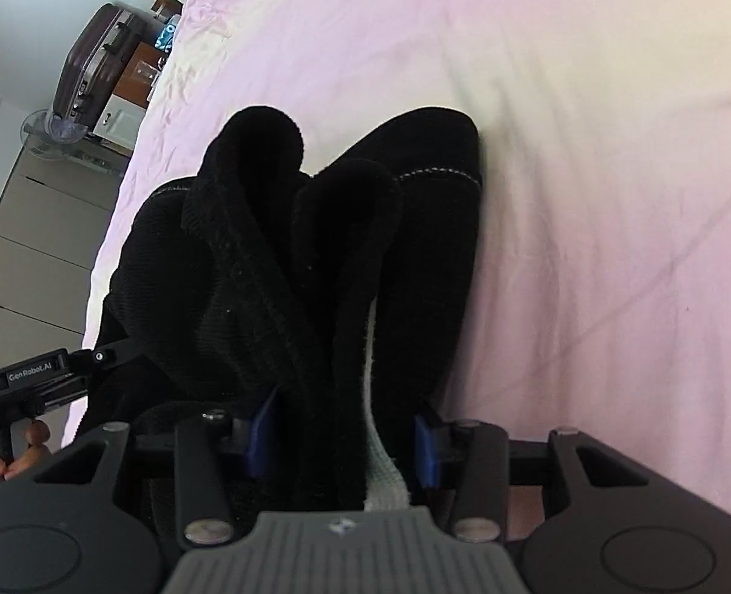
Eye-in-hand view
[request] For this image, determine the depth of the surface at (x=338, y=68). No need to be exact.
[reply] The surface at (x=338, y=68) sits about 31 cm away.
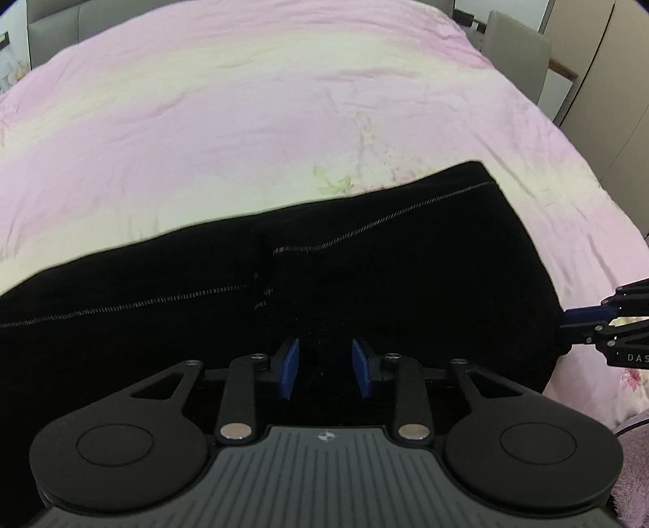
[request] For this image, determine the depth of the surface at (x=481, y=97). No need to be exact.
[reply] The surface at (x=481, y=97) sits about 50 cm away.
